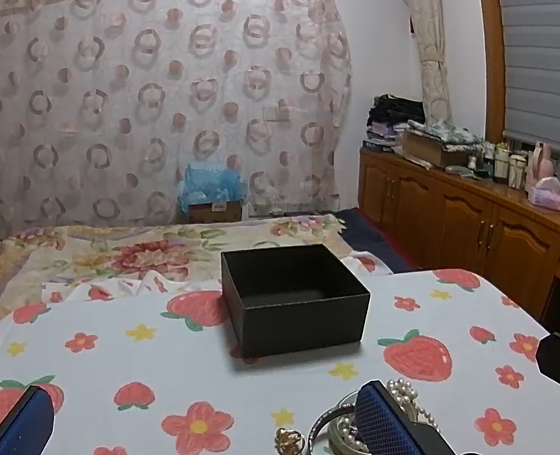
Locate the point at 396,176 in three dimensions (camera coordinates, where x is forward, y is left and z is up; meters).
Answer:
(2.105, -0.686, 0.309)

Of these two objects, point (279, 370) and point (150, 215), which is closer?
point (279, 370)

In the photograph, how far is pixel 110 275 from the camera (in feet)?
3.56

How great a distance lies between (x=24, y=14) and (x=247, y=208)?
1.84 meters

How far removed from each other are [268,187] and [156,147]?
71.6 centimetres

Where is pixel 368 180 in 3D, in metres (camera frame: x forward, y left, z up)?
(2.426, -0.588, 0.318)

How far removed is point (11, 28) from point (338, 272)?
89.47 inches

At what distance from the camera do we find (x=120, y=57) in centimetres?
182.4

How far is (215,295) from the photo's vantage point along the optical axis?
448 millimetres

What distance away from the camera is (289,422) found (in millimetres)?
267

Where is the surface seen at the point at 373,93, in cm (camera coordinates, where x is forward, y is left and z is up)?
(234.3, -64.8, 89.1)

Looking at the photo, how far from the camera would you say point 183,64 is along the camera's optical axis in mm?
1961

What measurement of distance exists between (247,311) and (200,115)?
1.96 meters

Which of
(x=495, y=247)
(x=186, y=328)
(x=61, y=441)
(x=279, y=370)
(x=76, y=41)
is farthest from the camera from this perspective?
(x=76, y=41)

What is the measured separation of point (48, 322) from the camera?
1.195 feet

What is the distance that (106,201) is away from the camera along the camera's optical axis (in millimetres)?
2040

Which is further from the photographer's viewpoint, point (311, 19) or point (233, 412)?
point (311, 19)

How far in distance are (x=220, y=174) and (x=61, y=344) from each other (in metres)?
1.91

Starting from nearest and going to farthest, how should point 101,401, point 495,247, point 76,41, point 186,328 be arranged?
1. point 101,401
2. point 186,328
3. point 495,247
4. point 76,41

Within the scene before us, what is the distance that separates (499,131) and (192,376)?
212.7 centimetres

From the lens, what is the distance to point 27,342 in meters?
0.33

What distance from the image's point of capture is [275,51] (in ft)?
6.82
